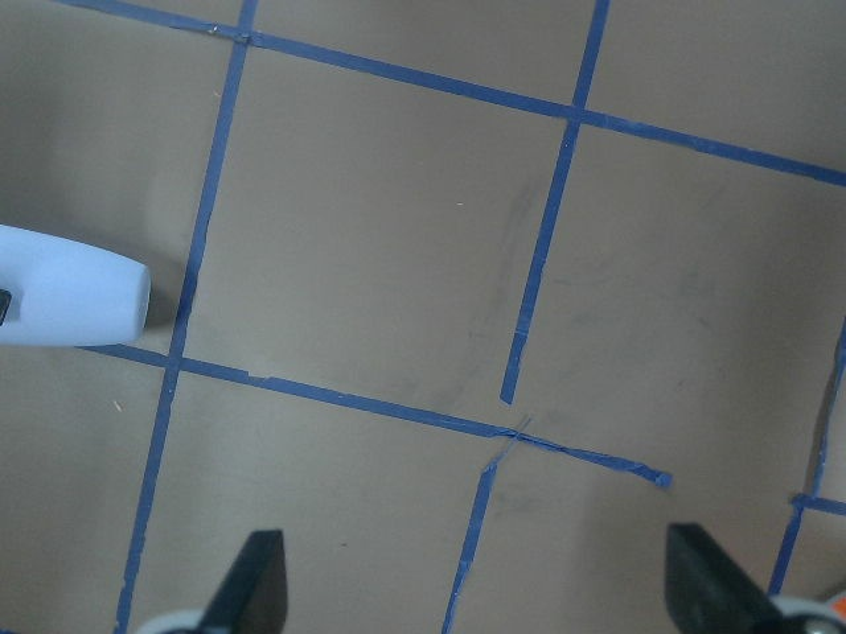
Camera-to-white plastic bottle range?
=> about 379 millimetres
